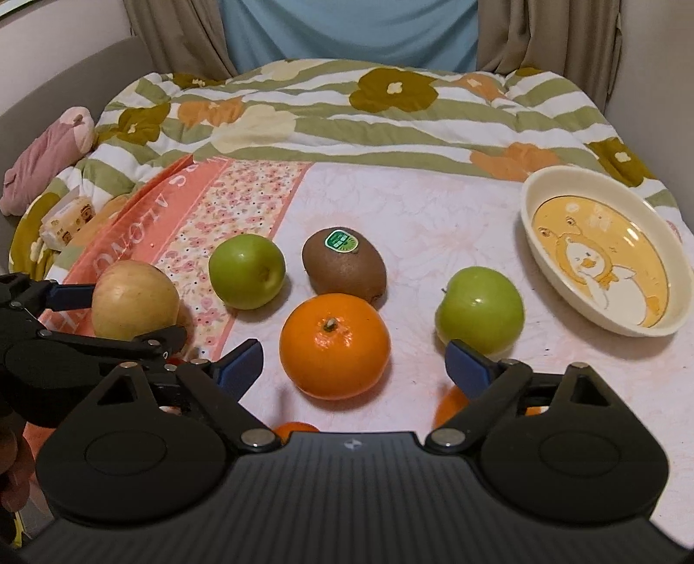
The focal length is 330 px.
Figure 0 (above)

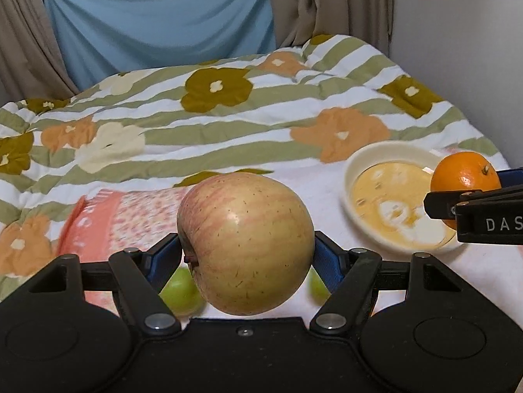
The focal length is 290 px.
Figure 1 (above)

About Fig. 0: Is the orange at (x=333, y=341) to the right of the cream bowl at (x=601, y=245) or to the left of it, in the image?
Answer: left
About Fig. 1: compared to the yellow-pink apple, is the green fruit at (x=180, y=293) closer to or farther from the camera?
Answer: farther
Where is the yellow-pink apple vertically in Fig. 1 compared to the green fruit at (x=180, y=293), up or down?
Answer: up
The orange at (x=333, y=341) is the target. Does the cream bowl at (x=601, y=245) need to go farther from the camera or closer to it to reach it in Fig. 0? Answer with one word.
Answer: closer
